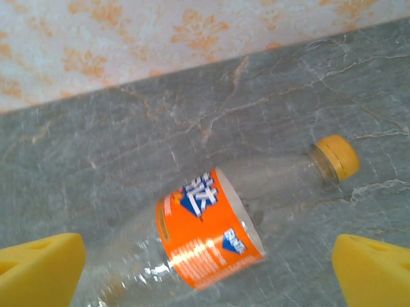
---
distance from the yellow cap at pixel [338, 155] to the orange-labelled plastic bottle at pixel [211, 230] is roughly 0.09 m
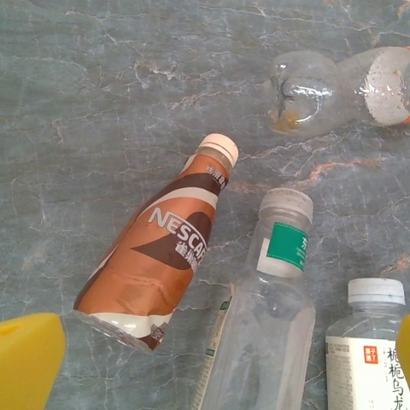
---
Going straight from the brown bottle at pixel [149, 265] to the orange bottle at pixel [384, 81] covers 0.25 m.
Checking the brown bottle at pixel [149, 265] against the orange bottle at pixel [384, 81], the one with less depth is the brown bottle.
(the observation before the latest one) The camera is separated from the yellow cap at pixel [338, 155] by 0.16 m.
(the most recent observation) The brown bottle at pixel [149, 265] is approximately 0.05 m in width.
